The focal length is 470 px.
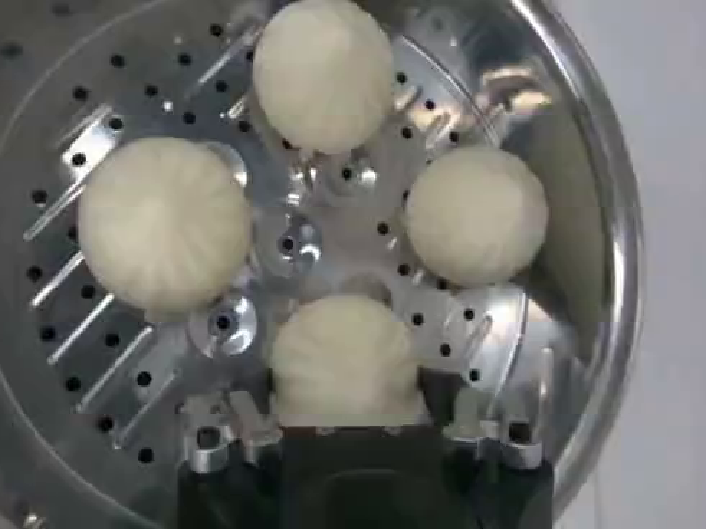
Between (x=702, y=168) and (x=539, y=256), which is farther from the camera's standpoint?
(x=702, y=168)

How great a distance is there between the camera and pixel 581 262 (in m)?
0.23

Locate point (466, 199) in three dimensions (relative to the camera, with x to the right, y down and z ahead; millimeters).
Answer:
(55, -32, 233)

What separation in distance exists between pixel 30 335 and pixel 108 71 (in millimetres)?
134

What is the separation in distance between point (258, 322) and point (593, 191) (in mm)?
171

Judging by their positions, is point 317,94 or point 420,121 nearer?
point 317,94

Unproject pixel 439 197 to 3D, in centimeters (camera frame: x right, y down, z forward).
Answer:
(4.3, -3.3, 23.8)

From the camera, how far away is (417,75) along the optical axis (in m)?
0.27

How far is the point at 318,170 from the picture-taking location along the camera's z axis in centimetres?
24.9

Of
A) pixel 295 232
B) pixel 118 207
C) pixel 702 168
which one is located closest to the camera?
pixel 118 207

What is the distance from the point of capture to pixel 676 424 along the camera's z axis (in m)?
0.35

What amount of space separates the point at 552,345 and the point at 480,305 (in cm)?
4.1

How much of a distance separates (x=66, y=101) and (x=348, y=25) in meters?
0.14

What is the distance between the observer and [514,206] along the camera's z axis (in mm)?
227

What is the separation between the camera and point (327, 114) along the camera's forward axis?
220 mm

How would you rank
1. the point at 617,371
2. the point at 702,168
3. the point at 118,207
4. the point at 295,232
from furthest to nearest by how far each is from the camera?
the point at 702,168, the point at 295,232, the point at 617,371, the point at 118,207

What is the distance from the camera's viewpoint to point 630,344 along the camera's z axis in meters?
0.20

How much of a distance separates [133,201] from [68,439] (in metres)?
0.11

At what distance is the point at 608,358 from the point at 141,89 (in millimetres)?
254

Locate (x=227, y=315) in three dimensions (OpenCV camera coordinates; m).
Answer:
(-0.061, 0.025, 0.225)

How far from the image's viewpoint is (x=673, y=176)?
0.39 meters

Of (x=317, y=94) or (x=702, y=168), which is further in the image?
(x=702, y=168)

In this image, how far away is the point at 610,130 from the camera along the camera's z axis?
0.22 metres
